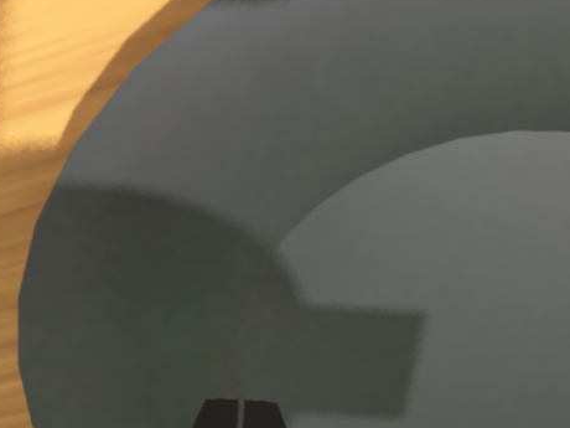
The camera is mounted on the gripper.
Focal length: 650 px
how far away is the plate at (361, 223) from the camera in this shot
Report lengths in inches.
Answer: 4in
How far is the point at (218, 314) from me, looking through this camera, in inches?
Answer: 4in
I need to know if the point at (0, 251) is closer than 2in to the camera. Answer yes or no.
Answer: no
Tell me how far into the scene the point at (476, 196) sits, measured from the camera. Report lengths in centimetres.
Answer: 10cm
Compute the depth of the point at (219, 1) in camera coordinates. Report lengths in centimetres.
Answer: 7cm
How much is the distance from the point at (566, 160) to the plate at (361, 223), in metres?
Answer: 0.03m
